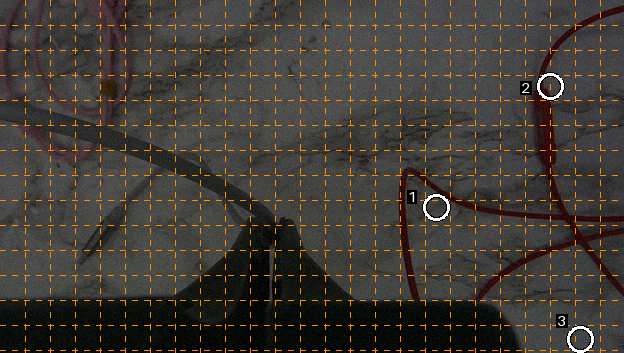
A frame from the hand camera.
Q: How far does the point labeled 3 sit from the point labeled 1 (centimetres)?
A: Around 11.6 centimeters
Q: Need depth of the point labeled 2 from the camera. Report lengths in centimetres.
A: Around 22.9 centimeters
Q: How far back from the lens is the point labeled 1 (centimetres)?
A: Around 25.0 centimeters
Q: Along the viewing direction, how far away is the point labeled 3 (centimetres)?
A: Around 24.8 centimeters
